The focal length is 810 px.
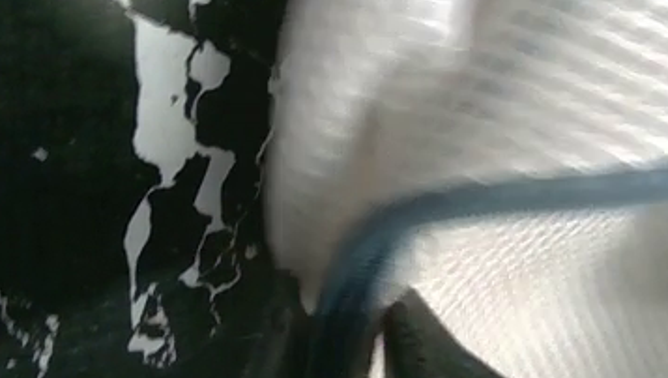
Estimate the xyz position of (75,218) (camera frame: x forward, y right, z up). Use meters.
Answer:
(0.138, -0.044, -0.005)

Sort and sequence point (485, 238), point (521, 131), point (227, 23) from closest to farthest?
point (521, 131), point (227, 23), point (485, 238)

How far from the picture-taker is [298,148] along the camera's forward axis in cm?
12.7

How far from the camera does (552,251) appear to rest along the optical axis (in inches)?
6.88

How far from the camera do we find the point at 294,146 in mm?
127

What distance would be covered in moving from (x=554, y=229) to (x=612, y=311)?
4.1 cm

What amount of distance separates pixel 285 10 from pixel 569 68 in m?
0.052

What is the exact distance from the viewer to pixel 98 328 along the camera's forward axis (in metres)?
0.153

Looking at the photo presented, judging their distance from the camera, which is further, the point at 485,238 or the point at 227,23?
the point at 485,238

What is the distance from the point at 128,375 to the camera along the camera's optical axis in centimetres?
16.4

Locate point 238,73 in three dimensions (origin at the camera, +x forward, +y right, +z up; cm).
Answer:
(14.2, -1.7, 2.0)

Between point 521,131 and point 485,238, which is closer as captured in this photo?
point 521,131

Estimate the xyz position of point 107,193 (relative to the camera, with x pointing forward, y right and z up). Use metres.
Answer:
(0.139, -0.039, -0.001)

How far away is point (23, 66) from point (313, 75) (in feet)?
0.140

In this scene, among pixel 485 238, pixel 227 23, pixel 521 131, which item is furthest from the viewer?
pixel 485 238

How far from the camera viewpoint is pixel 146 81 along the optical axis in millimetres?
133

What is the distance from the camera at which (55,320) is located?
14.7 cm

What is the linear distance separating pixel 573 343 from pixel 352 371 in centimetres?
7.9

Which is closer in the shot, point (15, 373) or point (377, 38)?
point (377, 38)

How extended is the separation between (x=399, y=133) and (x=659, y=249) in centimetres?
10.6

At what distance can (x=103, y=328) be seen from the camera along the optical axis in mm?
154

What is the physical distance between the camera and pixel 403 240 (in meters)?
0.125
